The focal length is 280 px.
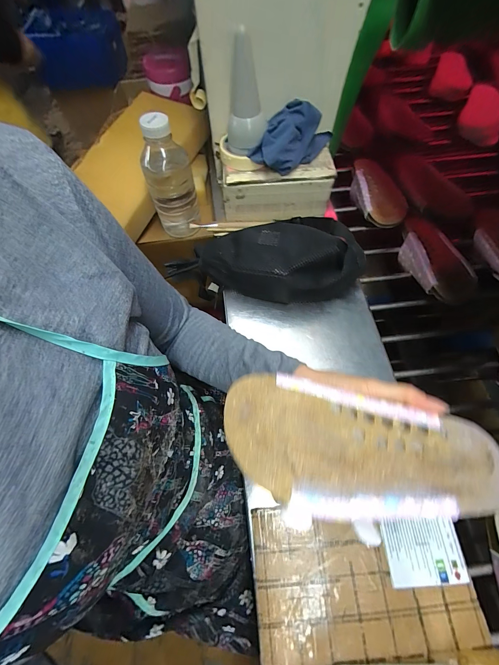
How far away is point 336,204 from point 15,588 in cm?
71.3

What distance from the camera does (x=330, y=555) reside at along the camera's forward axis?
316mm

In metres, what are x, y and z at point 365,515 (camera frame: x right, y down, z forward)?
(0.076, 0.119, 0.182)

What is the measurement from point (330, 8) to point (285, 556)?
2.002 feet

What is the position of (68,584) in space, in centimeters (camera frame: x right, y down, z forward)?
(-10.9, 15.2, 16.9)

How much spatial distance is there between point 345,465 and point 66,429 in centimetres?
18.1

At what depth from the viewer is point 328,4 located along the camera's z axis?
0.30 meters

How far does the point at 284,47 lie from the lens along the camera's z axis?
39.9 cm

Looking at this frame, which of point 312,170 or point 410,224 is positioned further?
point 410,224

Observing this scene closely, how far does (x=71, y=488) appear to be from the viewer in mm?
173

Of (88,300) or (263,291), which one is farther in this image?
(263,291)

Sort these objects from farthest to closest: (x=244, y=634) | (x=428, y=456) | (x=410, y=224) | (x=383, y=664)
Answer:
(x=410, y=224), (x=244, y=634), (x=383, y=664), (x=428, y=456)

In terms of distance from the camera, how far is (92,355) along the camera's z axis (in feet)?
0.61

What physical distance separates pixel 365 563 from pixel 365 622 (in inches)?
1.95

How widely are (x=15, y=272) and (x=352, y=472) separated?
24.3 centimetres

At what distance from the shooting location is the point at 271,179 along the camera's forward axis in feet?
1.58

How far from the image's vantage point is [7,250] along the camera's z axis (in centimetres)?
15.4

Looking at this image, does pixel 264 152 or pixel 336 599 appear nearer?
pixel 336 599

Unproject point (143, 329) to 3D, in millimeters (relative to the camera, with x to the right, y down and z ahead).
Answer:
(-91, -2, 242)

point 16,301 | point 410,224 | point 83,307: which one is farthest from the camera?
point 410,224

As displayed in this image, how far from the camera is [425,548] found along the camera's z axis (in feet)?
1.04

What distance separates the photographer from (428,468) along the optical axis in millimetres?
205

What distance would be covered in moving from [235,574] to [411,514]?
0.973 feet
